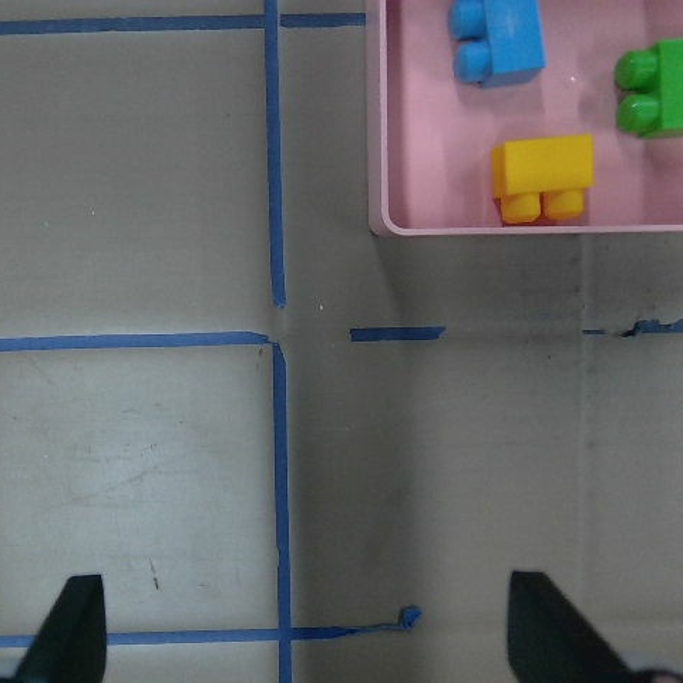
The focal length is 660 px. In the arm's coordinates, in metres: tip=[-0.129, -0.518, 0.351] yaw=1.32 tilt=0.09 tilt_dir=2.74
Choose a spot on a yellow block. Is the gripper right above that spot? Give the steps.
Yellow block: pixel (554, 167)
Going straight down, the gripper lands at: (272, 408)
Gap right in the picture ≈ 0.202 m
Gap up in the picture ≈ 0.174 m
Picture right, in the arm's axes = (cos(yaw), sin(yaw)) = (cos(1.32), sin(1.32)) = (0.248, 0.969)
Picture up, in the arm's axes = (-sin(yaw), cos(yaw)) = (-0.969, 0.248)
Move = gap right · picture right + gap up · picture up = 0.202 · (0.248, 0.969) + 0.174 · (-0.969, 0.248) = (-0.119, 0.239) m
New position = tip + move = (-0.129, -0.518) + (-0.119, 0.239) = (-0.248, -0.279) m
Distance to move = √((-0.119)² + 0.239²) = 0.267 m
Lined up (within 0.02 m)? 0.267 ≥ 0.02, so no
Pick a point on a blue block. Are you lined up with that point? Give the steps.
Blue block: pixel (503, 50)
Going straight down, the gripper lands at: (272, 408)
Gap right in the picture ≈ 0.166 m
Gap up in the picture ≈ 0.256 m
Picture right, in the arm's axes = (cos(yaw), sin(yaw)) = (cos(1.32), sin(1.32)) = (0.248, 0.969)
Picture up, in the arm's axes = (-sin(yaw), cos(yaw)) = (-0.969, 0.248)
Move = gap right · picture right + gap up · picture up = 0.166 · (0.248, 0.969) + 0.256 · (-0.969, 0.248) = (-0.207, 0.224) m
New position = tip + move = (-0.129, -0.518) + (-0.207, 0.224) = (-0.336, -0.294) m
Distance to move = √((-0.207)² + 0.224²) = 0.305 m
Lined up (within 0.02 m)? 0.305 ≥ 0.02, so no
